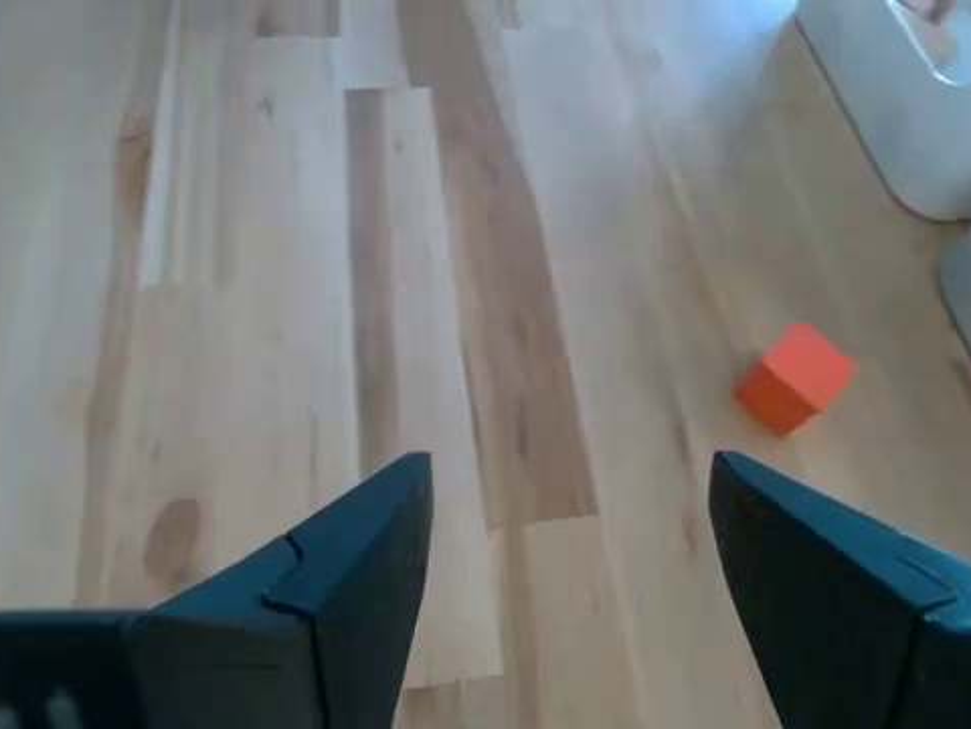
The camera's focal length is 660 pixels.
**Question:** Set the gripper width for the red cube: how wide is it?
**Answer:** 4.2cm

**Question:** Estimate depth: the red cube.
**Answer:** 25.3cm

